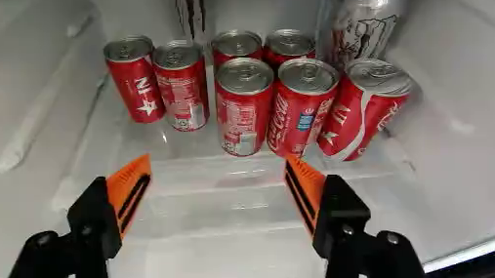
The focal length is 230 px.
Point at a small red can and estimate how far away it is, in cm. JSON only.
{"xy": [129, 55], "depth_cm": 25.6}
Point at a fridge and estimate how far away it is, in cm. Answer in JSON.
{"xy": [12, 117], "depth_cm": 20.8}
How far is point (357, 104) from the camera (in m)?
0.209
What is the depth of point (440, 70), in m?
0.213
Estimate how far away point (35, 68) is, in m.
0.240
